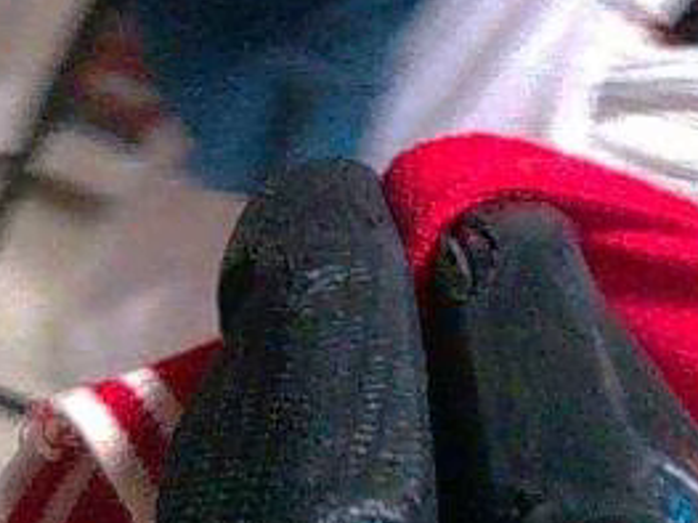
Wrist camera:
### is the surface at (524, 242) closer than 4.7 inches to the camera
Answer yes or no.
yes

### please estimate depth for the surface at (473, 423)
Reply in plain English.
The surface at (473, 423) is at a depth of 2.6 inches.

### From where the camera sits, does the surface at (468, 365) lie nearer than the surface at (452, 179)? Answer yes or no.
yes

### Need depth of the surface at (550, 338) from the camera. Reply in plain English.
The surface at (550, 338) sits 2.7 inches from the camera.

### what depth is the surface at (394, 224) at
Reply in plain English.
The z-distance from the camera to the surface at (394, 224) is 3.4 inches.

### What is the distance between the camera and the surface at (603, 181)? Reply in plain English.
The z-distance from the camera to the surface at (603, 181) is 4.4 inches.

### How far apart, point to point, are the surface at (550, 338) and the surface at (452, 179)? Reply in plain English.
Measured in 3D, the distance from the surface at (550, 338) to the surface at (452, 179) is 1.1 inches.

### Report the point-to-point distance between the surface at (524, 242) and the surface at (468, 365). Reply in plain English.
The surface at (524, 242) and the surface at (468, 365) are 0.5 inches apart.

